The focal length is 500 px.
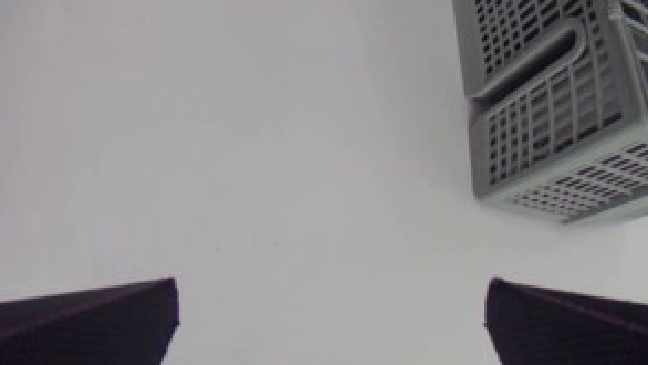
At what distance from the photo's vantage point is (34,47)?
0.684ft

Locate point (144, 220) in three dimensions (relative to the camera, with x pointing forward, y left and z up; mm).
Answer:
(205, 76, -16)

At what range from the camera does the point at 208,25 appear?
0.799 ft

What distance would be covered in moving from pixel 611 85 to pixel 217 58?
18.2 cm

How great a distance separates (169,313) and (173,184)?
0.124 m

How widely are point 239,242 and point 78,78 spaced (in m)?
0.108

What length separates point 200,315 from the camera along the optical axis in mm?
201

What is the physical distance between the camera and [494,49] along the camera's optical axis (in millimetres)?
262

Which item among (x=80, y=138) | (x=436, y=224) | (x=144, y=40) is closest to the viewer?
(x=80, y=138)

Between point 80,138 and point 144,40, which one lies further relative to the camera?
point 144,40

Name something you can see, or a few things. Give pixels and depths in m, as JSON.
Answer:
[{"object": "basket", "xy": [602, 34], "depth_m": 0.182}]

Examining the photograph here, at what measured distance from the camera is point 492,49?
0.863ft

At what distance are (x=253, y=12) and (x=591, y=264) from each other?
25.4 cm

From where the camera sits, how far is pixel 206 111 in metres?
0.230

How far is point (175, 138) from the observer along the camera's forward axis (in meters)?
0.221

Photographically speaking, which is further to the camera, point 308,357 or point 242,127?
point 242,127

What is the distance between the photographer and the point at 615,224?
11.98 inches

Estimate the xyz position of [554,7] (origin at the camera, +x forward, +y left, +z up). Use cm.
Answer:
(22.0, -11.3, 8.6)
